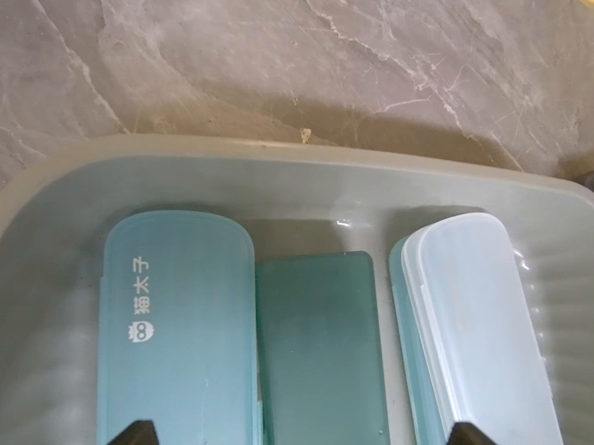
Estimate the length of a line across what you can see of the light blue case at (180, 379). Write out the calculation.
True span ≈ 7.5 cm
Edges: (97, 379), (256, 379)
Span in the image = 256 - 97 = 159 px
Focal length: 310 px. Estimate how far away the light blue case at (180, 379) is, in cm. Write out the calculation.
Depth = focal length · true span / span in the image = 310 · 7.5 / 159 = 14.6 cm
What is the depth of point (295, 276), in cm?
17.2
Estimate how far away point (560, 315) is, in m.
0.24
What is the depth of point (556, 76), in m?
0.29
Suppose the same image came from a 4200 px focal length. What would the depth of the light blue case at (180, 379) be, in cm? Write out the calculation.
Depth = focal length · true span / span in the image = 4200 · 7.5 / 159 = 198.1 cm
